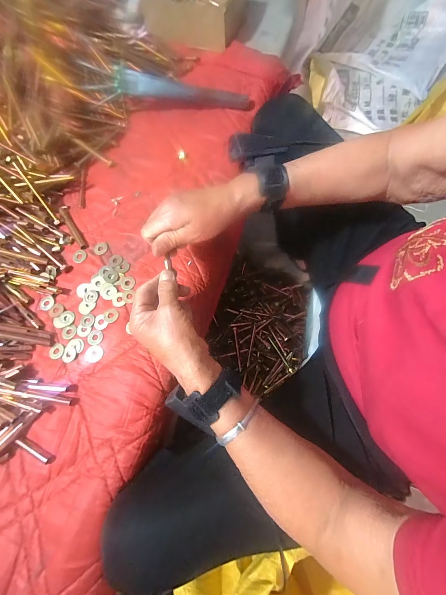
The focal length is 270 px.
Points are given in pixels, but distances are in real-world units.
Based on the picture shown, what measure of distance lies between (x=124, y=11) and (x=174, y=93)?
29.9 centimetres

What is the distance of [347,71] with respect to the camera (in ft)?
3.722

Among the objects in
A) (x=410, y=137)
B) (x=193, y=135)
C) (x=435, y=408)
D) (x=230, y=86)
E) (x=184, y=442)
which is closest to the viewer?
(x=435, y=408)

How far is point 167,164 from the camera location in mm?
477

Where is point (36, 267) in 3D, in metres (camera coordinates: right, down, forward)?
(-0.285, -0.046, 0.412)

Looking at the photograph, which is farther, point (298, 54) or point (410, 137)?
point (298, 54)

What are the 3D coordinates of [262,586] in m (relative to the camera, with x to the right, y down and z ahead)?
(0.046, 0.333, 0.311)

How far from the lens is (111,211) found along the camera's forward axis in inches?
17.91

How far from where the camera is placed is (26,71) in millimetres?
464

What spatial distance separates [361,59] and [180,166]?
3.847 feet

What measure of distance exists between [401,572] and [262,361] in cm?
48.6

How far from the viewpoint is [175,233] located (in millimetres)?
308

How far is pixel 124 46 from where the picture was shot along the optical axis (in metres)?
0.537

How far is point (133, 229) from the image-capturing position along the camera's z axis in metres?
0.433

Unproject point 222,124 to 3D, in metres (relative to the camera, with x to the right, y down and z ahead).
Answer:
(-0.001, -0.316, 0.493)

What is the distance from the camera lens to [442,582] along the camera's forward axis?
16.0 centimetres

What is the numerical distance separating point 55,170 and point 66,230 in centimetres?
10.1

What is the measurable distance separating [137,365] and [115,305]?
0.316 ft

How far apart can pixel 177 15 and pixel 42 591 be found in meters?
0.919

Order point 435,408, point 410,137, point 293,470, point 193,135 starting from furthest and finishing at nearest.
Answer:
point 193,135 → point 410,137 → point 293,470 → point 435,408

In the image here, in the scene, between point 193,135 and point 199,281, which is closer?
point 199,281

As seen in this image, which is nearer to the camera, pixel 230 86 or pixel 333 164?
pixel 333 164

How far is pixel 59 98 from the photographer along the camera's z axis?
18.83 inches
